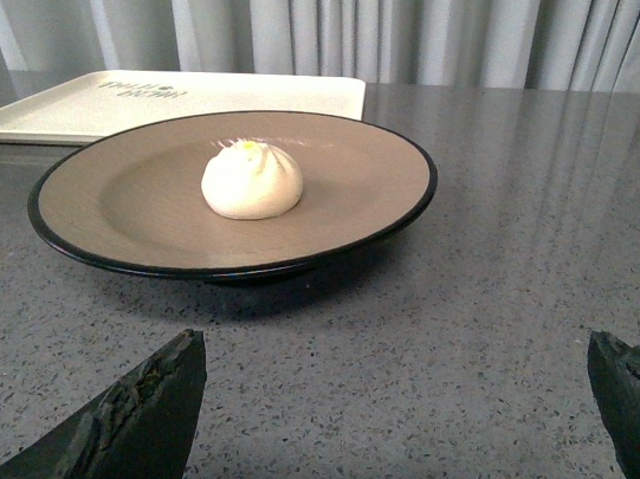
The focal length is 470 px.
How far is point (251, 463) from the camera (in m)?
0.166
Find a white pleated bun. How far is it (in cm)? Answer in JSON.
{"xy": [251, 180], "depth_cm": 25.8}
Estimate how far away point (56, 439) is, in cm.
6.7
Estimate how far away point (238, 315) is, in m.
0.234
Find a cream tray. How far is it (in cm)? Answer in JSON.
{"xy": [77, 109], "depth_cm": 55.2}
